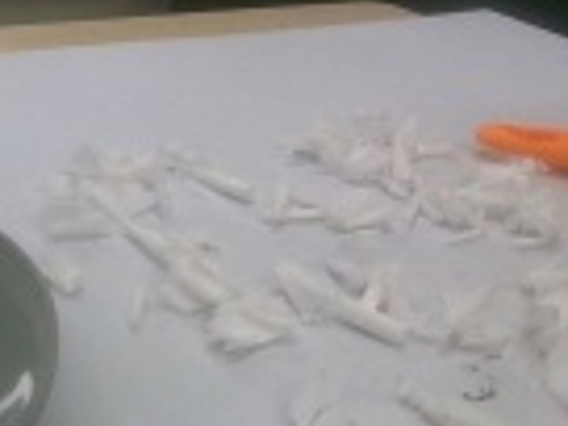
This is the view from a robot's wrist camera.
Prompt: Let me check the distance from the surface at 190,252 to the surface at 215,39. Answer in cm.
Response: 25.8 cm

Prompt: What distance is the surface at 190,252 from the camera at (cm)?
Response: 32.1 cm

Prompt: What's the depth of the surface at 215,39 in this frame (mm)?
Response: 550 mm

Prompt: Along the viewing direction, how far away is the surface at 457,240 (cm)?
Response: 37.3 cm

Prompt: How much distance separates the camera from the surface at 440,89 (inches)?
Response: 21.4 in

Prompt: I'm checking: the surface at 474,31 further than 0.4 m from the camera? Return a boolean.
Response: true

